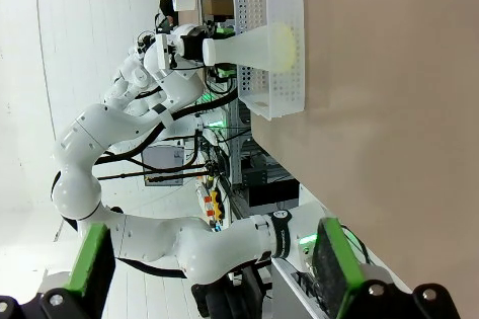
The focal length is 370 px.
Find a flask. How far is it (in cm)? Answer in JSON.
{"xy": [265, 46], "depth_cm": 64.8}
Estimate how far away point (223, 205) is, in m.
2.050
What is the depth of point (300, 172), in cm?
73.1
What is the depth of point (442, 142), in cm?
33.7
